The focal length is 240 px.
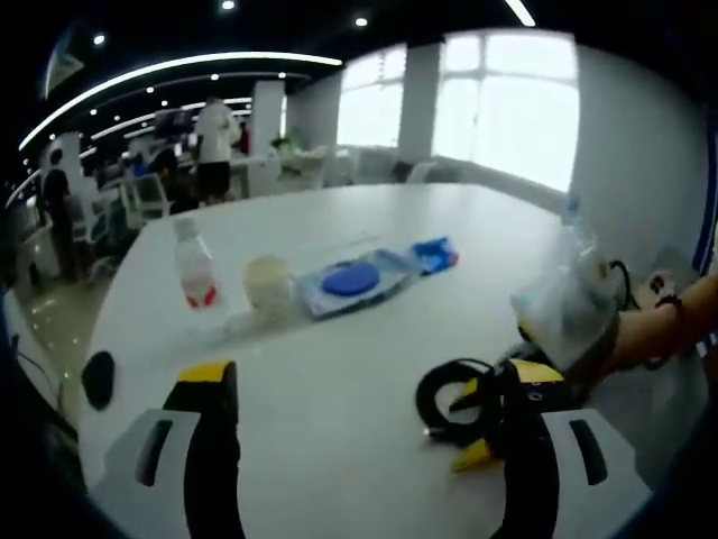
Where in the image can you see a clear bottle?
[194,265]

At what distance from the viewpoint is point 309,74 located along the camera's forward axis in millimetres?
4076

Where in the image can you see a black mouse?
(100, 380)

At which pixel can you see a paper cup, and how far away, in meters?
[268,286], 0.289 meters

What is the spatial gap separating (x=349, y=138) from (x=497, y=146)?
276.5 cm

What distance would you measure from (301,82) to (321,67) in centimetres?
115.5

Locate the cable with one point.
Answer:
[449, 396]

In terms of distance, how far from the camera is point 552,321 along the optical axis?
110mm

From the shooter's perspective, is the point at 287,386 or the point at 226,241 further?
the point at 226,241

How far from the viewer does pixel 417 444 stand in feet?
0.601

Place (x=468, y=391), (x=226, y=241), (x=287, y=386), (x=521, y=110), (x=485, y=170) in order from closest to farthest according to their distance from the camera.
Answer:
1. (x=468, y=391)
2. (x=287, y=386)
3. (x=226, y=241)
4. (x=521, y=110)
5. (x=485, y=170)

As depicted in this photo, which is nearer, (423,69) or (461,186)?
(461,186)

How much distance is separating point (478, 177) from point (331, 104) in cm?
350.6

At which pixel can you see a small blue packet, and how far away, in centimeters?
(435, 255), 52.5 centimeters

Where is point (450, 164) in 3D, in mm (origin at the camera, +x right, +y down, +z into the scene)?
(965, -1165, 2530)

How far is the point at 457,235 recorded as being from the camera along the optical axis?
0.700m

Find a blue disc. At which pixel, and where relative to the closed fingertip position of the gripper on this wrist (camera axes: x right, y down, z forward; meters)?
(353, 279), offset (-0.023, -0.023, 0.292)

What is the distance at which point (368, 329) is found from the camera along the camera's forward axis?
13.03 inches

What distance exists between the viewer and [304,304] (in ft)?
1.197

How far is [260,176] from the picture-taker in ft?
8.697

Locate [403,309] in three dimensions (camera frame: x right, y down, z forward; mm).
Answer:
(56, 74, 377)

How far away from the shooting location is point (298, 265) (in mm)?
468

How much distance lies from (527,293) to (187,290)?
0.336 meters
